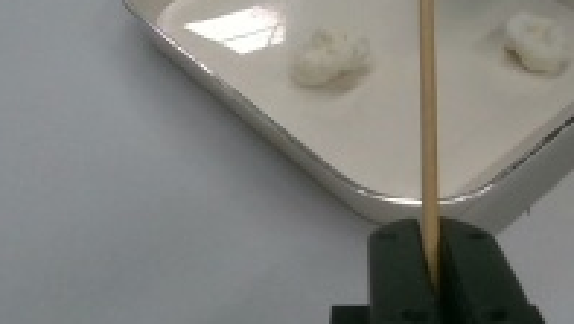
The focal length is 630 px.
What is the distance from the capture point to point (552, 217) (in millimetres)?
177

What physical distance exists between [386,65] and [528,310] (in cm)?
15.7

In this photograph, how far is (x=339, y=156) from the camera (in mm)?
192

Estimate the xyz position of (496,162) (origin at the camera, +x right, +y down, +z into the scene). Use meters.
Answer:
(0.064, 0.000, 0.190)

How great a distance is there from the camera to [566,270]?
16.4cm

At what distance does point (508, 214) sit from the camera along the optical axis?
0.18 metres

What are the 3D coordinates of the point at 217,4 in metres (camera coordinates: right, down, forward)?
(-0.025, -0.057, 0.246)

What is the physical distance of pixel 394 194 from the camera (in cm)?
18.2

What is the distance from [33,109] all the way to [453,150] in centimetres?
13.1

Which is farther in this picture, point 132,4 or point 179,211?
point 132,4

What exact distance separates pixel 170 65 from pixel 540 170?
0.417ft

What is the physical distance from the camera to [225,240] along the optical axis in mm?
173

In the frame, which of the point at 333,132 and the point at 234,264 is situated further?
the point at 333,132

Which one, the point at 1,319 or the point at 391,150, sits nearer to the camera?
the point at 1,319

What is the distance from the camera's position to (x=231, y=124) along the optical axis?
205 mm

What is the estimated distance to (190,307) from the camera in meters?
0.16

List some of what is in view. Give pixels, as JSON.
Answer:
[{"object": "thin wooden skewer", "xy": [426, 62]}]

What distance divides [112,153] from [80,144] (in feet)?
0.04
